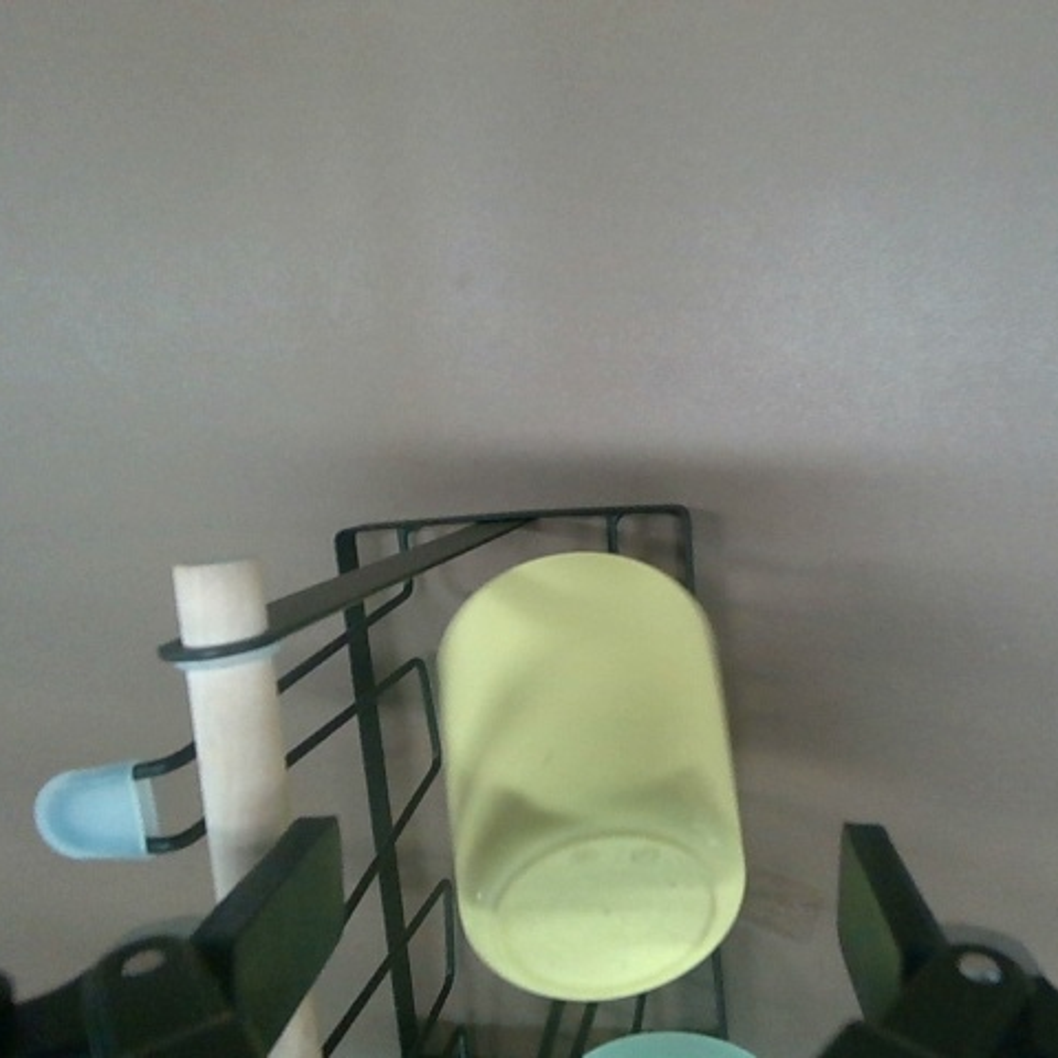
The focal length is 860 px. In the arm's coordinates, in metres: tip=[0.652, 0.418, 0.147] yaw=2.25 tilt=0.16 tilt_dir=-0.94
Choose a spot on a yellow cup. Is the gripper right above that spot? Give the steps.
Yellow cup: at (589, 765)
Spot straight below the gripper: (599, 842)
Offset right in the image ≈ -0.003 m
Offset up in the image ≈ 0.014 m
Image right, in the arm's axes = (cos(yaw), sin(yaw)) = (cos(2.25), sin(2.25)) = (-0.628, 0.778)
Image up, in the arm's axes = (-sin(yaw), cos(yaw)) = (-0.778, -0.628)
Move = offset right × image right + offset up × image up = -0.003 × (-0.628, 0.778) + 0.014 × (-0.778, -0.628) = (-0.009, -0.011) m
New position = tip + move = (0.652, 0.418) + (-0.009, -0.011) = (0.643, 0.407) m
Distance to move = √((-0.009)² + (-0.011)²) = 0.014 m
Lined up (within 0.02 m)? 0.014 < 0.02, so yes
